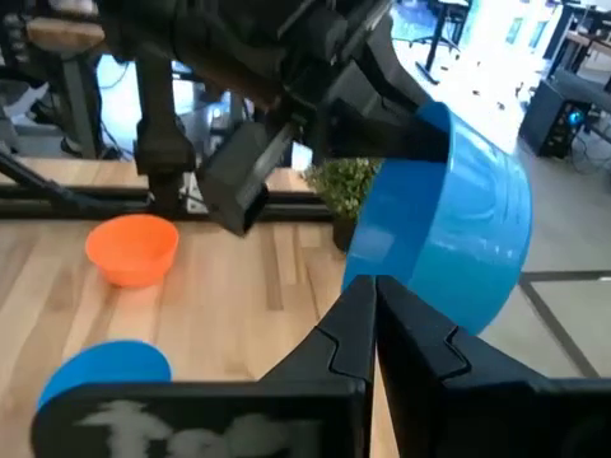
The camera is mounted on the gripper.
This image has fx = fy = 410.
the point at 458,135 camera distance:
0.171 metres
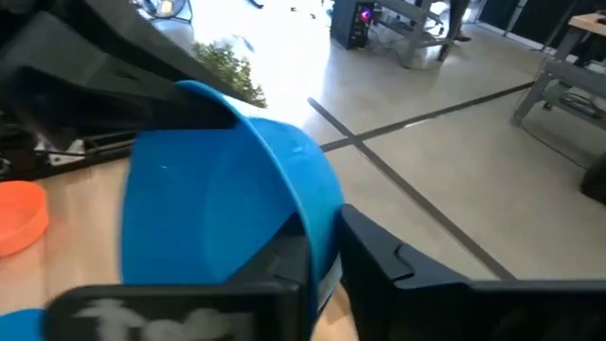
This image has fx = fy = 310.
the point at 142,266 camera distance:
0.152 metres
